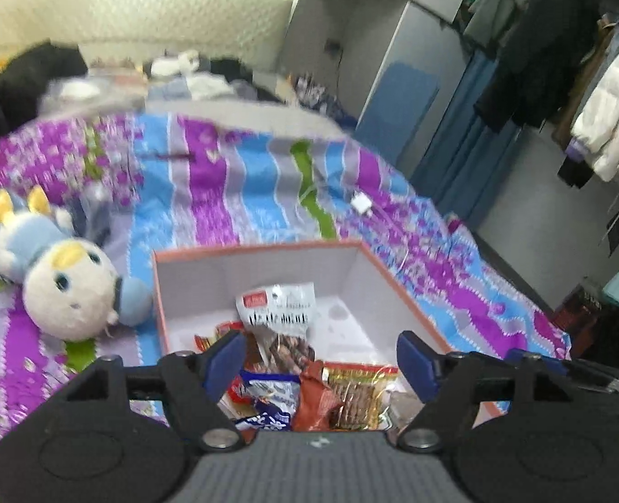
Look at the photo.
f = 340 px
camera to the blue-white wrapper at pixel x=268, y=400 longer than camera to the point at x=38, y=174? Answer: Nope.
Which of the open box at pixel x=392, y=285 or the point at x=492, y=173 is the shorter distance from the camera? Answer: The open box at pixel x=392, y=285.
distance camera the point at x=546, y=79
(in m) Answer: 0.964 m.
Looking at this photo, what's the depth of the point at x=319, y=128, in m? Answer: 1.089 m.
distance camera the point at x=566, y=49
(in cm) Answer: 86.3 cm.
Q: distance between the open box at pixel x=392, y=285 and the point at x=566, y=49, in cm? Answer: 128.7 cm.
